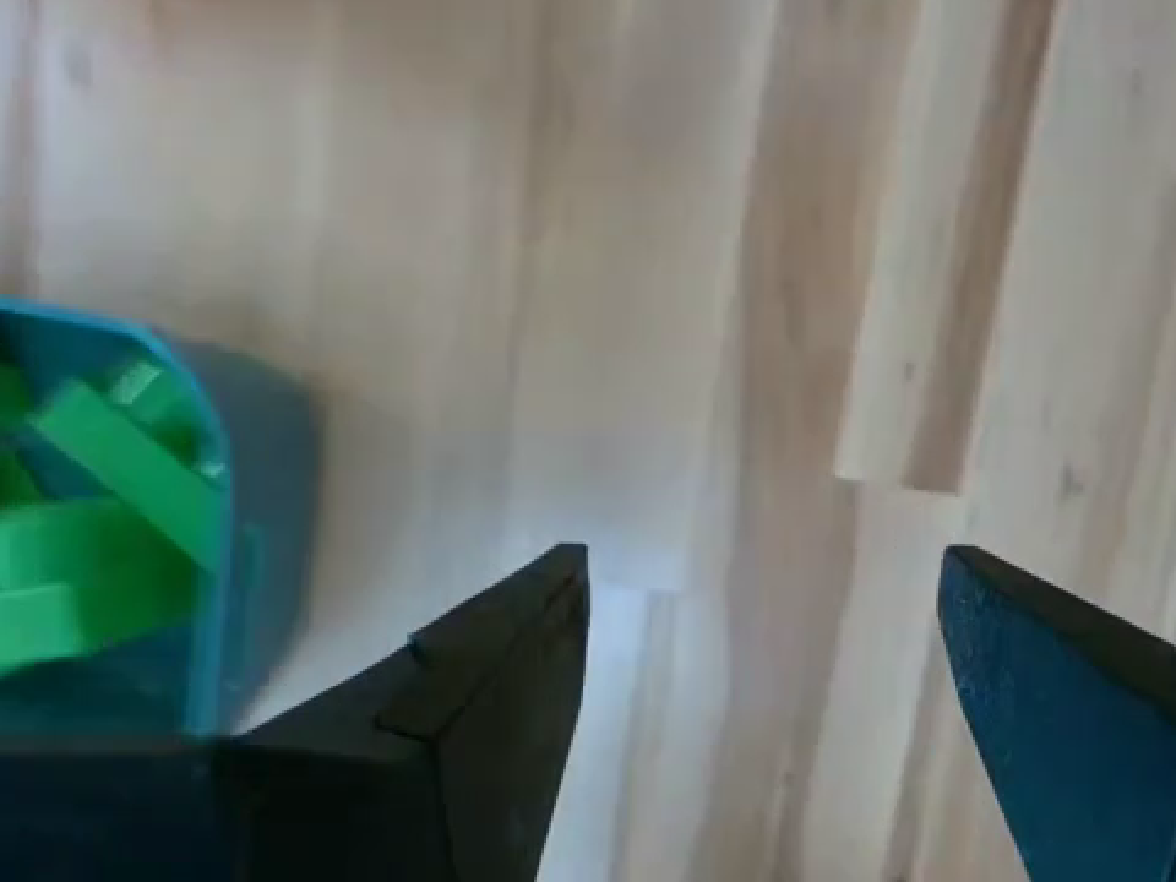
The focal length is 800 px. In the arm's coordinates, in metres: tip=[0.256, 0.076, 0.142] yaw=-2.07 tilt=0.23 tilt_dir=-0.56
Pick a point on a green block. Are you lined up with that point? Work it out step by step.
Green block: pixel (89, 427)
Spot straight below the gripper: (732, 451)
Offset right in the picture ≈ -0.187 m
Offset up in the picture ≈ 0.012 m
Picture right, in the arm's axes = (cos(yaw), sin(yaw)) = (cos(-2.07), sin(-2.07)) = (-0.479, -0.878)
Picture up, in the arm's axes = (-sin(yaw), cos(yaw)) = (0.878, -0.479)
Move = offset right × picture right + offset up × picture up = -0.187 × (-0.479, -0.878) + 0.012 × (0.878, -0.479) = (0.100, 0.158) m
New position = tip + move = (0.256, 0.076) + (0.100, 0.158) = (0.356, 0.234) m
Distance to move = √(0.100² + 0.158²) = 0.187 m
Lined up (within 0.02 m)? 0.187 ≥ 0.02, so no
